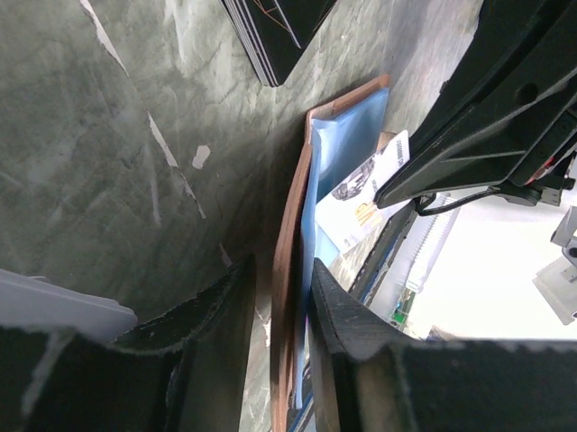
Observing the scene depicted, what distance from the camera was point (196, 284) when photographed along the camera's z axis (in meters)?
0.135

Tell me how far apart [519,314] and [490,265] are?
423 mm

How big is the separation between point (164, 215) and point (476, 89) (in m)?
0.150

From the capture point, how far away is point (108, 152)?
8.5 cm

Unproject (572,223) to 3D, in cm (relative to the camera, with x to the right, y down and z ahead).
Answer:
(61.7, 1.7, 82.3)

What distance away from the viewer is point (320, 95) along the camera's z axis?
162 millimetres

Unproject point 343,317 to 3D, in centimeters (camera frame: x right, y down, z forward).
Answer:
(1.2, 2.2, 8.6)

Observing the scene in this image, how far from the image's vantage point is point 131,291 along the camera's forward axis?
10.8 centimetres

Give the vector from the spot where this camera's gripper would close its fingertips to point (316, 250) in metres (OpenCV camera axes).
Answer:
(0.016, -0.002, 0.032)

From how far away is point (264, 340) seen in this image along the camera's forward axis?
8.44 inches

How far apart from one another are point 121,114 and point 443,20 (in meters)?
0.281

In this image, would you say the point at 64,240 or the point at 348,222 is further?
the point at 348,222

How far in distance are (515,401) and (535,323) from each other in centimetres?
214.7

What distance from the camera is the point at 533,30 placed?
161 millimetres

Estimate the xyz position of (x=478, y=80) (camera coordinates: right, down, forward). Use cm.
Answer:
(8.7, -6.2, 17.6)

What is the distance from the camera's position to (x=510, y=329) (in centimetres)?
195.0

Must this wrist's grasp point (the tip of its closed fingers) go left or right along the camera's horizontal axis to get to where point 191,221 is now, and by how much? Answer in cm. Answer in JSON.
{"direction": "left", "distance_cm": 2.7}

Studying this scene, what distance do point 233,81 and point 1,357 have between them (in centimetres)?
9.4

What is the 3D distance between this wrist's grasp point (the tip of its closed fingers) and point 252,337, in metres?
0.067

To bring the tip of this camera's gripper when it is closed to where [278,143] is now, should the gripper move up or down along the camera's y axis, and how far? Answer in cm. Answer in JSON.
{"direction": "up", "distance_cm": 4.6}

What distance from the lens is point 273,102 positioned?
0.133m

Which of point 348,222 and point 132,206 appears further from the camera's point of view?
point 348,222

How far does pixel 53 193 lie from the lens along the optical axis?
0.255 ft

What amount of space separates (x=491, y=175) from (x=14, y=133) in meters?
0.217

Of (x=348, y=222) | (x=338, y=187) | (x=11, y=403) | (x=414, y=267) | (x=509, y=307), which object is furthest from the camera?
(x=509, y=307)

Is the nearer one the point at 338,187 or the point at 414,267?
the point at 338,187

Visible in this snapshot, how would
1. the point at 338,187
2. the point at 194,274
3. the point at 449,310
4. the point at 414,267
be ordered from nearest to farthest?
the point at 194,274, the point at 338,187, the point at 414,267, the point at 449,310
